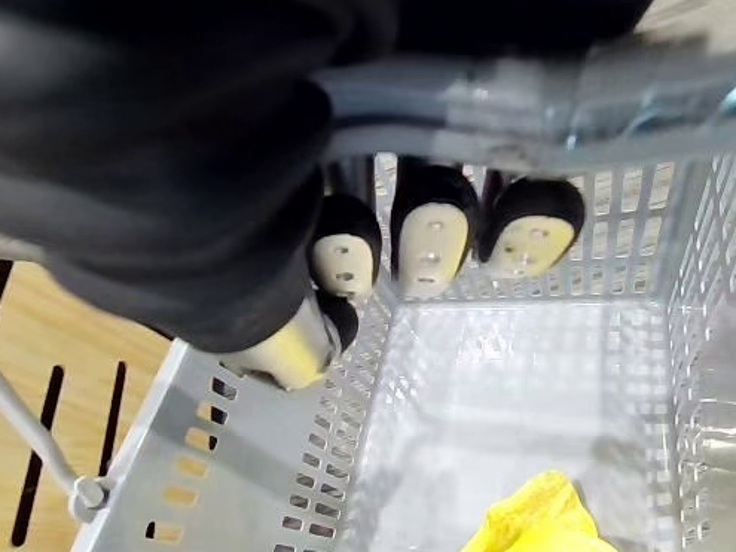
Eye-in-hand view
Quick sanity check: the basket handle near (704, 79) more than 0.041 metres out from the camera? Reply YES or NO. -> YES
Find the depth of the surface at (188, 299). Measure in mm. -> 67 millimetres
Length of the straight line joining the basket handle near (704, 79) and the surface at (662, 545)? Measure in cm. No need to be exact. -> 28 centimetres
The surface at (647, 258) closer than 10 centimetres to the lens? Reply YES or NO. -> NO
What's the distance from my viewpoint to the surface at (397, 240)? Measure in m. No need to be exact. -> 0.10 metres
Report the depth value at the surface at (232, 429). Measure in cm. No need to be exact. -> 24 centimetres
